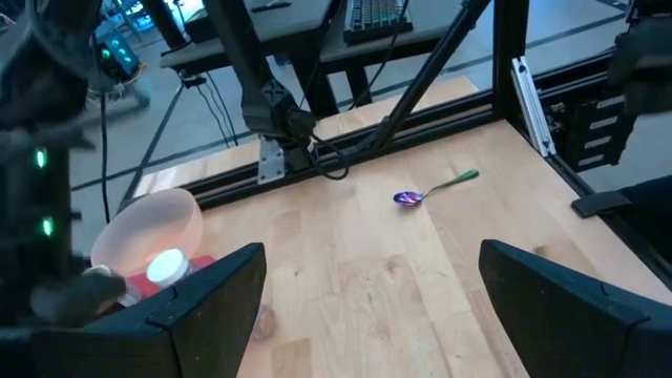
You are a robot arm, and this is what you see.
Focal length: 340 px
Camera-to-point at [164, 152] range, in centimeters?
=> Roughly 264.4 cm from the viewpoint.
Please give distance of the point at [326, 263] from the point at [548, 60]. (in centimeters)
=> roughly 227.3 cm
In this picture, how far from the camera is the point at [326, 263], in centimeters?
=> I'd estimate 46.8 cm.
Answer this for the image: the point at [37, 232] closer to the camera than the point at [550, 208]? Yes or no?
=> yes
the depth at the point at [450, 127], in centimeters?
=> That's 57.5 cm.
The point at [548, 60] is how far from the camera, in centimeters?
=> Roughly 208.2 cm.
What distance separates the point at [342, 131] from the camera, in centimeters?
=> Its depth is about 67.4 cm.
